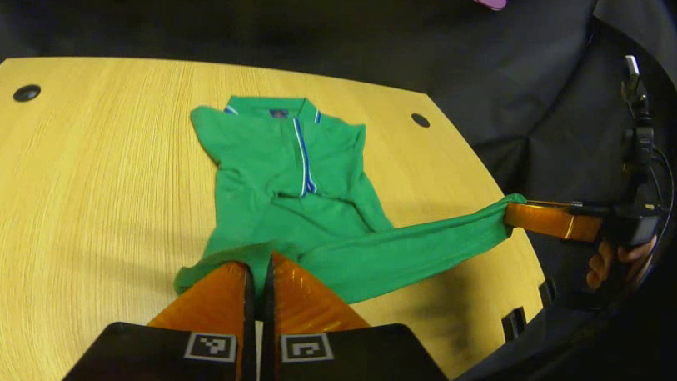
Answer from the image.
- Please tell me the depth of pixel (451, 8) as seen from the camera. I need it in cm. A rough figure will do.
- 49 centimeters.
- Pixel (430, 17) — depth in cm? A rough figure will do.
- 50 centimeters.
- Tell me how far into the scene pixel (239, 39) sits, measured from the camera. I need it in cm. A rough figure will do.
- 43 centimeters.
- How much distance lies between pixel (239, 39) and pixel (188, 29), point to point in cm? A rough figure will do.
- 11 centimeters.
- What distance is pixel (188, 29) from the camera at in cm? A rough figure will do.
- 36 centimeters.
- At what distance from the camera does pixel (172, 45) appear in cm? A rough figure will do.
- 38 centimeters.
